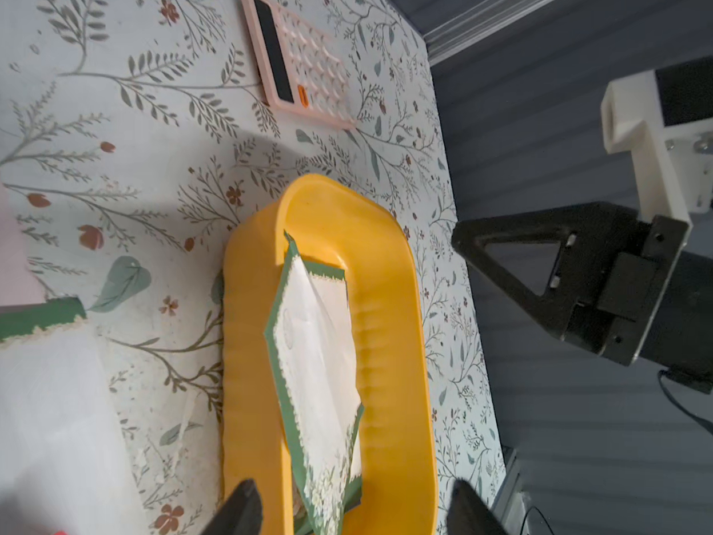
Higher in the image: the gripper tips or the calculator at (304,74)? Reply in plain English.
In the image, the calculator at (304,74) appears higher than the gripper tips.
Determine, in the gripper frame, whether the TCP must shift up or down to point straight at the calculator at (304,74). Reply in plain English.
For pointing at the calculator at (304,74), the required vertical shift in the gripper's own frame is up.
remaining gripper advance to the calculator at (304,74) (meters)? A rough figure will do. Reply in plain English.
Only counting the approach direction, the calculator at (304,74) is forward of the fingertip plane by 0.30 m.
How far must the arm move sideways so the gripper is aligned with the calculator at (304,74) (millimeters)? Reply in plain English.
The arm's lateral step to align the jaws with the calculator at (304,74) is 39 mm left.
